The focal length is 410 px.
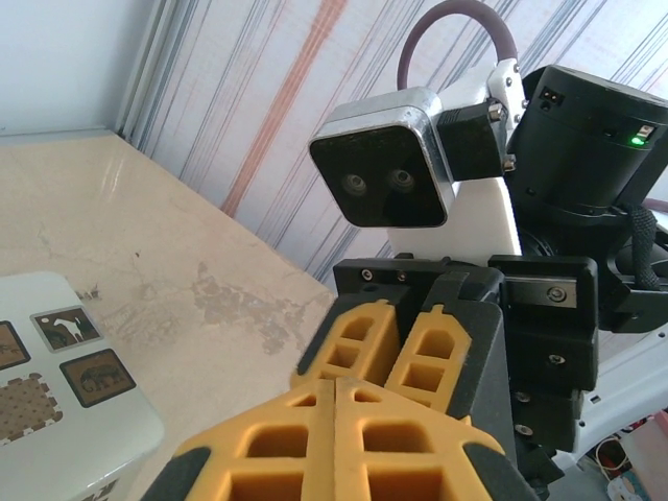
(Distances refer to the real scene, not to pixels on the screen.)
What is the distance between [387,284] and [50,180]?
573 millimetres

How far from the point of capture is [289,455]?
0.239ft

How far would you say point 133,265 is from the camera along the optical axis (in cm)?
51.1

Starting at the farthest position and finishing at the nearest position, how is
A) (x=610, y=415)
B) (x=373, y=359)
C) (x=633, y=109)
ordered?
(x=610, y=415), (x=633, y=109), (x=373, y=359)

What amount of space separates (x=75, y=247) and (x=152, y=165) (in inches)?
11.10

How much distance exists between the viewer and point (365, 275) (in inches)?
6.59

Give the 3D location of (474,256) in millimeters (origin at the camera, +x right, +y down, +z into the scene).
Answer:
(57, 3, 161)

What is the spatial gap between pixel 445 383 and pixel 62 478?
24.3 cm

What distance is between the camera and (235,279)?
0.598 meters

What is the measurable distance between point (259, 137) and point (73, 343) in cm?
52.2

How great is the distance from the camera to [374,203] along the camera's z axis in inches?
5.62

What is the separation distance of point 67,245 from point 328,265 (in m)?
0.433

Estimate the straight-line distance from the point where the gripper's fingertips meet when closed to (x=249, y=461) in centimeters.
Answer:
3.6

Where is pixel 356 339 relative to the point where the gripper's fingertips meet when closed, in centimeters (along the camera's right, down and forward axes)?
(0.8, -0.3, 4.7)

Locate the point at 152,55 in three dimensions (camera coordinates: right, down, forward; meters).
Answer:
(-0.321, -0.349, 0.732)

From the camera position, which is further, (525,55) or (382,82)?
(382,82)

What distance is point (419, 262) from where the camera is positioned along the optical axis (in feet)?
0.532

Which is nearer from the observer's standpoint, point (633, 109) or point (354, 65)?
point (633, 109)

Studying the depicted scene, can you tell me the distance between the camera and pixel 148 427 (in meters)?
0.281

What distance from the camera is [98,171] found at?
62.5cm

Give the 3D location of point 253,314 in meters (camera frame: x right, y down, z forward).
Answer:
(-0.105, 0.092, 0.559)

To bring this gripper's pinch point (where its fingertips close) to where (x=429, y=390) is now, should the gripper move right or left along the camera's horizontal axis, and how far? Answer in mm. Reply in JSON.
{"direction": "right", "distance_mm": 27}

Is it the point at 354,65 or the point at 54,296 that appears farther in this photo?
the point at 354,65

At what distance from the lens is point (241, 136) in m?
0.748

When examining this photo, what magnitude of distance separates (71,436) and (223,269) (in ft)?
1.186

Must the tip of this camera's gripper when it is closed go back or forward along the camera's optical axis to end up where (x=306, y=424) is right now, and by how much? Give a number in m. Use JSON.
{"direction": "back", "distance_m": 0.023}

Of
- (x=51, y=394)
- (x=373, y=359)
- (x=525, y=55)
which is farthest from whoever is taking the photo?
(x=525, y=55)
